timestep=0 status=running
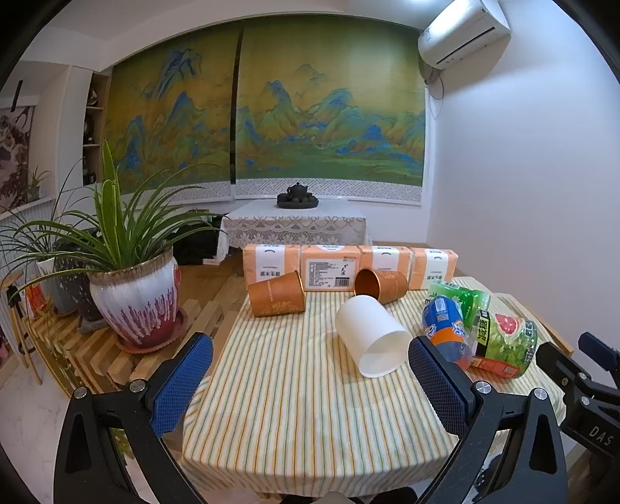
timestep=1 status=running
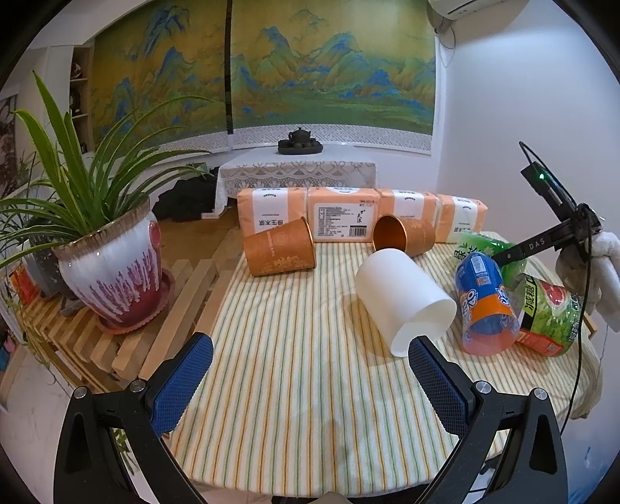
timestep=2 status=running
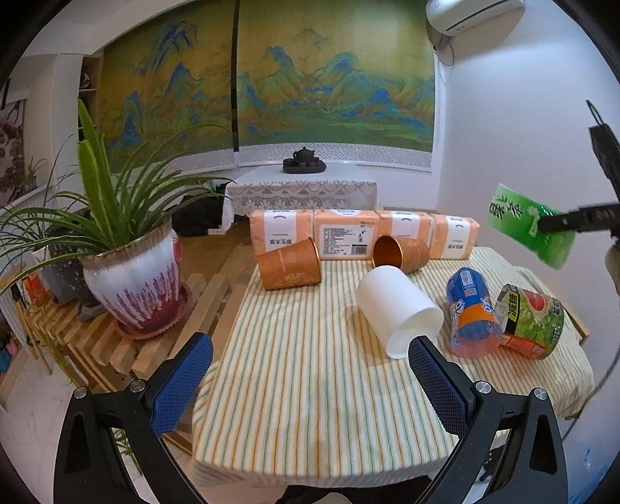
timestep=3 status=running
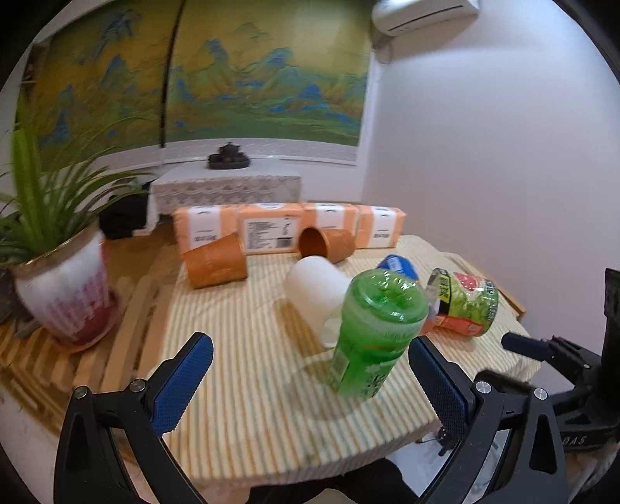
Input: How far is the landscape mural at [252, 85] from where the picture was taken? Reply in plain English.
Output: In this image, the depth of the landscape mural at [252, 85] is roughly 126.8 centimeters.
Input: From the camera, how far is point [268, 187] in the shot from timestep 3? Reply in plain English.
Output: The depth of point [268, 187] in the shot from timestep 3 is 102.7 centimeters.
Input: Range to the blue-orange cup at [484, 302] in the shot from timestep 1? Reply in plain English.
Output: From where the picture was taken, the blue-orange cup at [484, 302] in the shot from timestep 1 is about 18.9 centimeters away.
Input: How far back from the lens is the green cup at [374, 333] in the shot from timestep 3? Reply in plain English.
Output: Seen from the camera, the green cup at [374, 333] in the shot from timestep 3 lies at a depth of 15.4 centimeters.
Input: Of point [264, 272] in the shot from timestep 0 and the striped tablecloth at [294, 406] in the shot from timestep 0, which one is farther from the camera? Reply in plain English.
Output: Of the striped tablecloth at [294, 406] in the shot from timestep 0 and point [264, 272] in the shot from timestep 0, the more distant from the viewpoint is point [264, 272] in the shot from timestep 0.
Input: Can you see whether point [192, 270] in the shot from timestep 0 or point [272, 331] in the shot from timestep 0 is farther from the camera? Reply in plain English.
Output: Of point [192, 270] in the shot from timestep 0 and point [272, 331] in the shot from timestep 0, the one with the larger depth is point [192, 270] in the shot from timestep 0.
